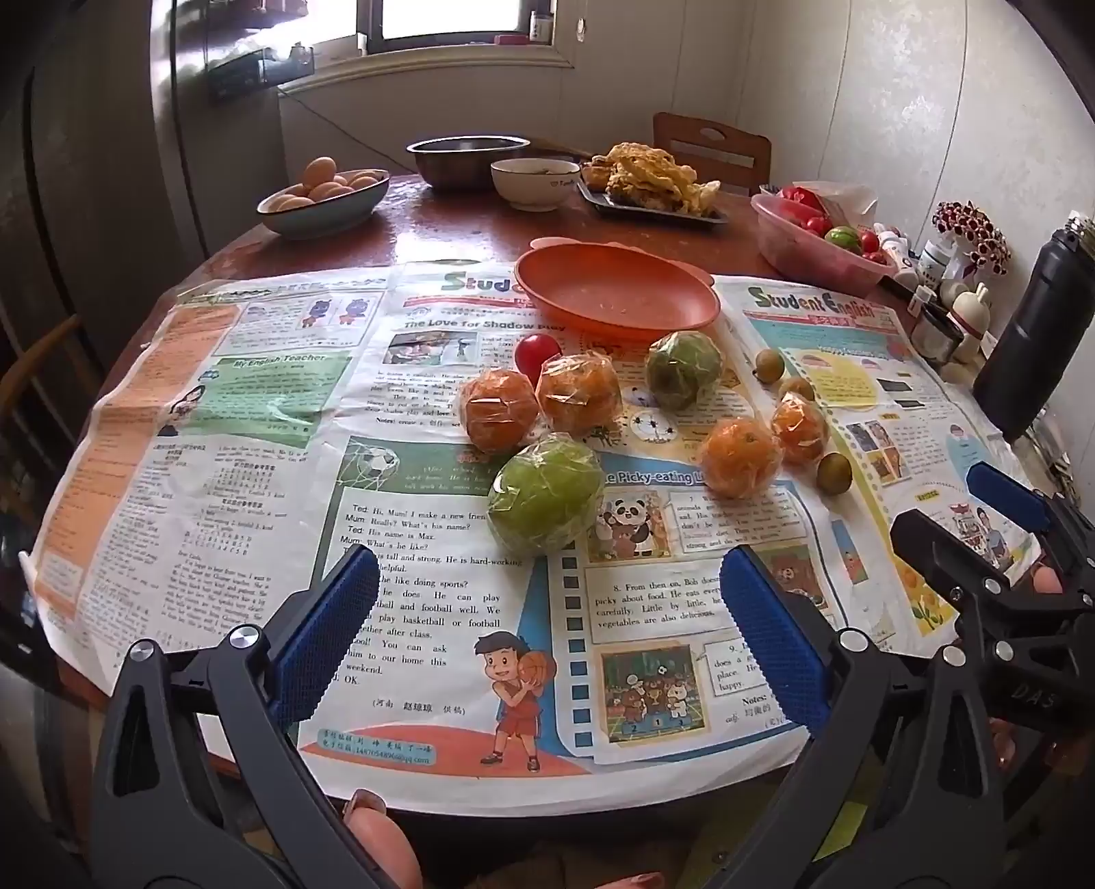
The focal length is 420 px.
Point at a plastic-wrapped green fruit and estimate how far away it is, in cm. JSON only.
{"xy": [545, 495], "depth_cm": 15.6}
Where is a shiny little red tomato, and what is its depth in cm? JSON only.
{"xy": [534, 350], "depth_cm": 23.9}
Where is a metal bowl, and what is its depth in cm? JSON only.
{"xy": [454, 161], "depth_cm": 47.7}
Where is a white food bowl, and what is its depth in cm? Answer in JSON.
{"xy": [534, 183], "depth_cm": 43.0}
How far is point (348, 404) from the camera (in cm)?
22.7
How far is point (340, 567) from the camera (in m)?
0.089
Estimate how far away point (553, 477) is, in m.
0.158
